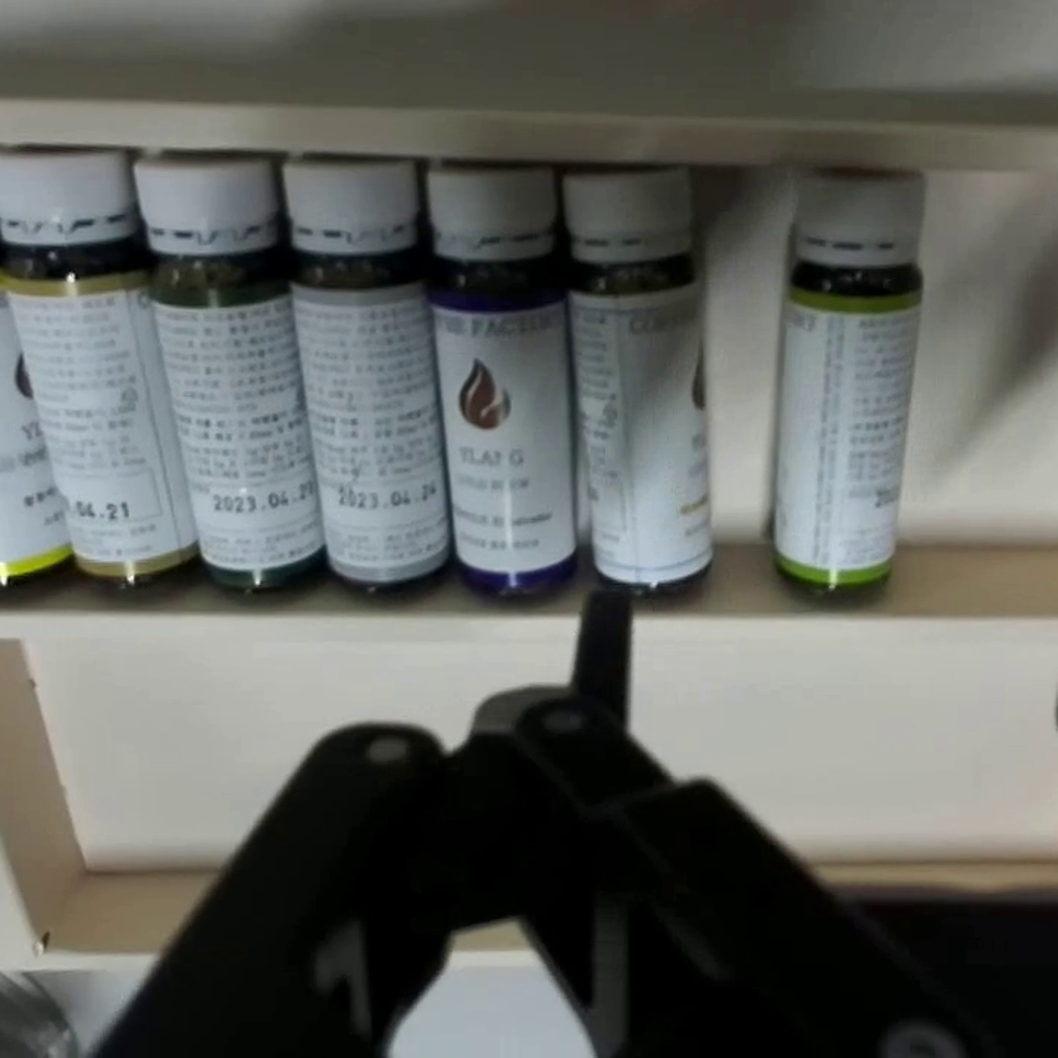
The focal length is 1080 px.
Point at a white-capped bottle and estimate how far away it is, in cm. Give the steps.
Location: (635, 296)
Opposite edges: (627, 170), (654, 593)
Span in the image = √((654 - 627)² + (593 - 170)²) = 424 px
Real span ≈ 7.8 cm
Distance = focal length × real span / span in the image = 1080 × 7.8 / 424 = 19.9 cm
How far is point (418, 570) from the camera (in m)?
0.207
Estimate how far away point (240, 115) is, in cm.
16.7
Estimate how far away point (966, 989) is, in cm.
8.4
